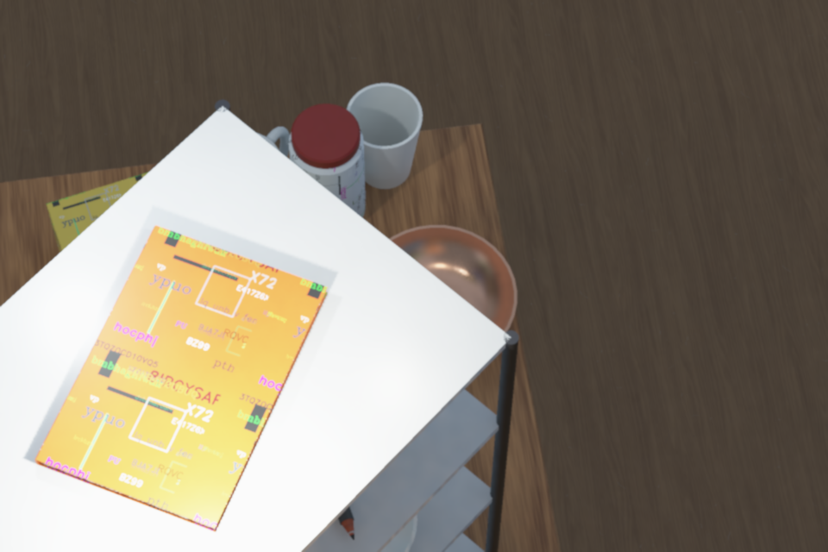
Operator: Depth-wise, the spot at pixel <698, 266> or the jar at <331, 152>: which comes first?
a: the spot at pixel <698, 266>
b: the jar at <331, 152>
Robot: b
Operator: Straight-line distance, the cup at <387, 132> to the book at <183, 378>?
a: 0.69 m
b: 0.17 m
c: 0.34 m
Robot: a
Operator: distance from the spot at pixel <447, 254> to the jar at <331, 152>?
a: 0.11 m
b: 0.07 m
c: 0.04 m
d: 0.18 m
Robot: d
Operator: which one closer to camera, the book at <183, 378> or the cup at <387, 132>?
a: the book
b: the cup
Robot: a
